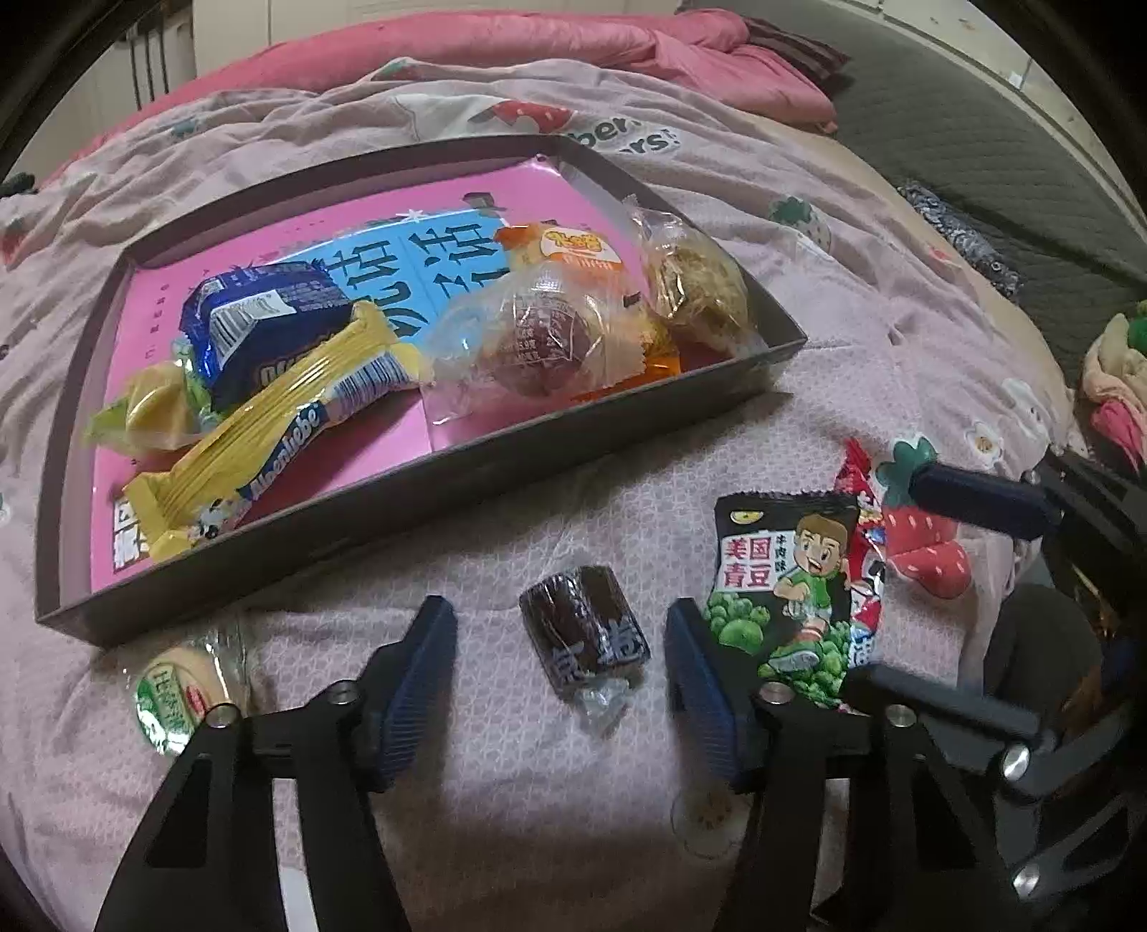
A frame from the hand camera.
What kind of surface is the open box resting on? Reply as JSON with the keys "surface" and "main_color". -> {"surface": "bed sheet", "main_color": "pale pink"}
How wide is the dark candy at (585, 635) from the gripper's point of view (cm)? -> 3
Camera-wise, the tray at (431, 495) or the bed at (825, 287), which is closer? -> tray
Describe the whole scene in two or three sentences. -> A shallow, dark-rimmed box with a pink inside holds several wrapped snacks, with more wrapped snacks lying outside it on a pale pink patterned sheet. Black gripper fingers reach in from the bottom, on either side of a dark wrapped piece, and more black gripper parts show at the right. A brighter pink cloth and a grey quilted surface are visible in the background.
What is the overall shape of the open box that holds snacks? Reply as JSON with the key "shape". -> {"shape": "rectangular"}
